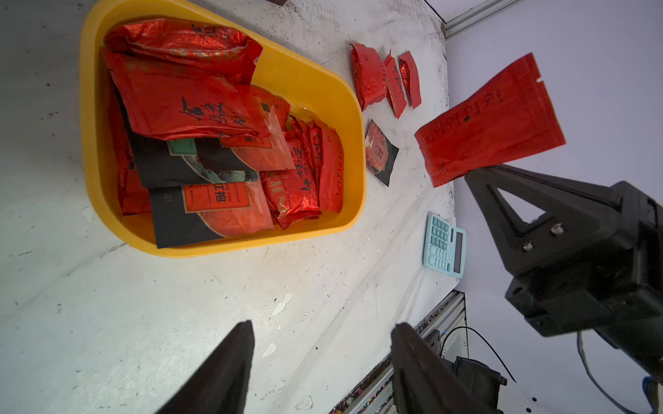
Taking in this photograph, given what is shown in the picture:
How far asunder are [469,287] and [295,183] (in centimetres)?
71.7

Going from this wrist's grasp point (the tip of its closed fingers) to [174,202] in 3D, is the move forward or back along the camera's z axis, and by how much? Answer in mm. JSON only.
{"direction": "forward", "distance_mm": 64}

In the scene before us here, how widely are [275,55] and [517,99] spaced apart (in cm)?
18.9

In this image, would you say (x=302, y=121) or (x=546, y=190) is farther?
(x=302, y=121)

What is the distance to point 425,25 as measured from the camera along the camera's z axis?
0.579 m

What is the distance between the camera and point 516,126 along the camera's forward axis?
147 millimetres

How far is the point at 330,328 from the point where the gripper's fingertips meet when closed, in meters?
0.265

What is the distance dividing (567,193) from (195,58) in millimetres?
271

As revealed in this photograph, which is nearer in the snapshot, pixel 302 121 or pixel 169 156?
pixel 169 156

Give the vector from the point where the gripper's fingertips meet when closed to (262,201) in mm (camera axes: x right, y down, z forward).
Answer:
(-58, -53, 117)

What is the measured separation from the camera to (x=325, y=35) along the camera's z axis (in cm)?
34.0

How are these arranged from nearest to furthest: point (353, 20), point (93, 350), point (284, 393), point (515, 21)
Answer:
point (93, 350)
point (284, 393)
point (353, 20)
point (515, 21)

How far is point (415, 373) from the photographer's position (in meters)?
0.071

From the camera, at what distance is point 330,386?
0.330 m

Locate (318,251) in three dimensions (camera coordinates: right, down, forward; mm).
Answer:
(-10, 61, 321)

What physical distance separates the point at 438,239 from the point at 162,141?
0.563m

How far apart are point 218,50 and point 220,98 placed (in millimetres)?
30

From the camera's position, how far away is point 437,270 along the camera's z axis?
55.7 cm

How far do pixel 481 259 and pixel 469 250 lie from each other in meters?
0.036

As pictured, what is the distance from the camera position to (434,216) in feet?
1.816

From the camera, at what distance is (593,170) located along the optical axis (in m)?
0.500

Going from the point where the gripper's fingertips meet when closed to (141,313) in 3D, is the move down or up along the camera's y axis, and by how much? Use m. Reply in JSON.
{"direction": "down", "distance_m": 0.033}

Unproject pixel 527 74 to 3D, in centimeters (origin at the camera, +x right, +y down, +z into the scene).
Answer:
(12.0, -7.3, 13.9)

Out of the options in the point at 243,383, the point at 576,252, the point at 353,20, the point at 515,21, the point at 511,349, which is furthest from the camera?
the point at 511,349

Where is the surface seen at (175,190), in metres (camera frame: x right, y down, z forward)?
(-0.104, -0.009, 0.162)

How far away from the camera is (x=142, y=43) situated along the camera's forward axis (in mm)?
149
